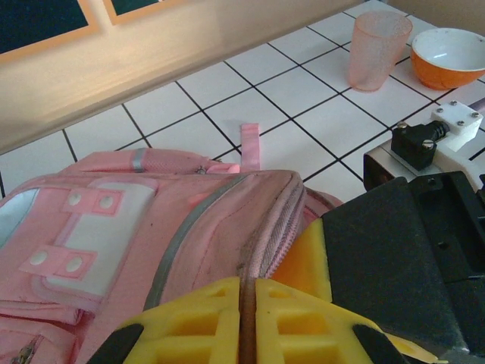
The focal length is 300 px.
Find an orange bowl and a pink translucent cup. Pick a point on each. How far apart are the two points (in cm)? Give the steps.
Orange bowl: pixel (447, 54), depth ≈ 48.1 cm
Pink translucent cup: pixel (381, 32), depth ≈ 44.1 cm
Gap across the image ≈ 12.7 cm
Depth gap = 48.1 − 44.1 = 4.0 cm
Distance = √(gap across the image² + depth gap²) = √(12.7² + 4.0²) = 13.3 cm
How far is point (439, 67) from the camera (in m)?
0.420
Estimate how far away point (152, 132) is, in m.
0.455
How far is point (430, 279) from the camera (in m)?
0.091
